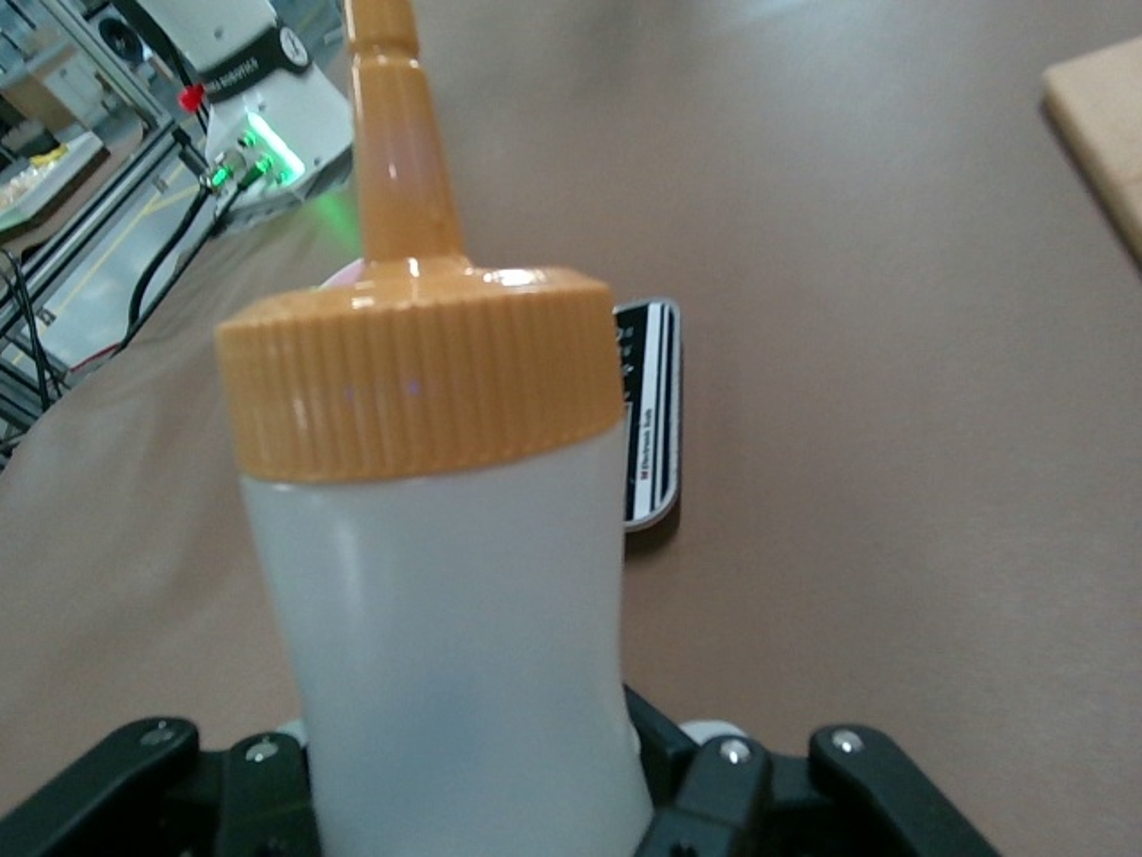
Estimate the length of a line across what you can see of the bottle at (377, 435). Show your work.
Real span ≈ 4.8 cm
Edges: (233, 445), (623, 419)
Apparent span = √((623 - 233)² + (445 - 419)²) = 391 px
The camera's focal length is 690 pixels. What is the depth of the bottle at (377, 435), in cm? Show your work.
Distance = focal length · real span / apparent span = 690 · 4.8 / 391 = 8.5 cm
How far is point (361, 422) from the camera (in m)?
0.074
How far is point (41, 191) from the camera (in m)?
1.433
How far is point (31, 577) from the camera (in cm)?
51.8
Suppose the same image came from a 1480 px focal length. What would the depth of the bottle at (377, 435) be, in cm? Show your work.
Distance = focal length · real span / apparent span = 1480 · 4.8 / 391 = 18.2 cm
